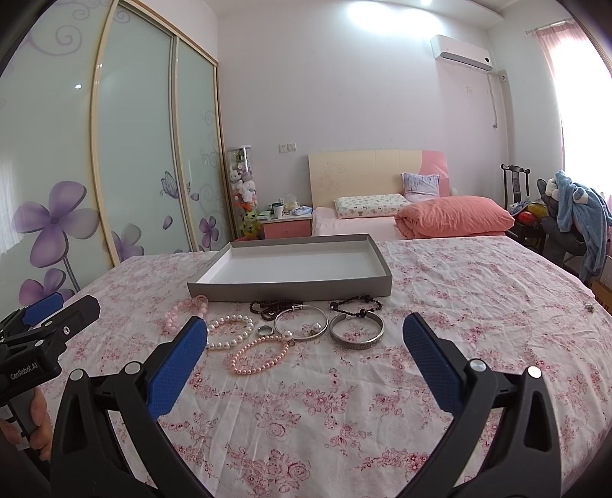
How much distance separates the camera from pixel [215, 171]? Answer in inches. Roughly 84.0 in from the viewpoint.
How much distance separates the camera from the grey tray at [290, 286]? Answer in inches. Roughly 13.3 in from the viewpoint.
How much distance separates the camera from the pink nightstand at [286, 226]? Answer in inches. Roughly 84.5 in from the viewpoint.
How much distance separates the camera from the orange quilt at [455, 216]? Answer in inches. Roughly 43.9 in from the viewpoint.
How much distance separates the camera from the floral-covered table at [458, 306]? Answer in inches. Roughly 11.0 in from the viewpoint.
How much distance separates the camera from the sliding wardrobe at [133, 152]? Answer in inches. Roughly 39.8 in from the viewpoint.
